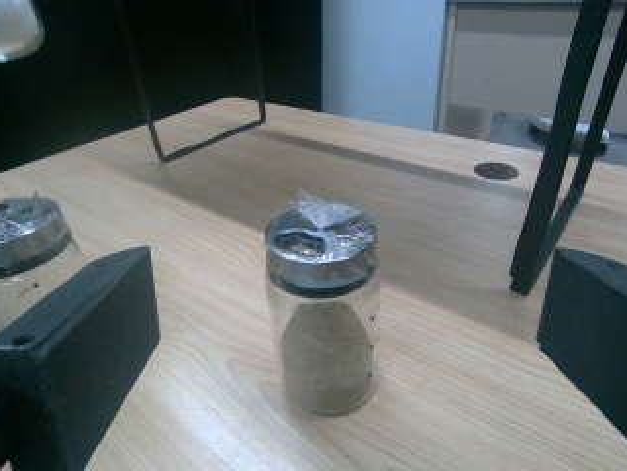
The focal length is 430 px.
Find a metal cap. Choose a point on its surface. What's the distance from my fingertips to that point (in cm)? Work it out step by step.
Where the fingertips would meet: at (343, 261), depth ≈ 11.2 cm
Metal cap: at (322, 267), depth ≈ 21.9 cm
Forward = object depth - fingertip depth = 21.9 - 11.2 = 10.7 cm
Right of the fingertips ≈ -0.2 cm
Down from the fingertips ≈ 0.9 cm
Total distance = √(forward² + right² + down²) = √(10.7² + (-0.2)² + 0.9²) = 10.7 cm
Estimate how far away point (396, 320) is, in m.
0.34
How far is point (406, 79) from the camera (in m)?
1.80
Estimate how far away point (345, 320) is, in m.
0.24
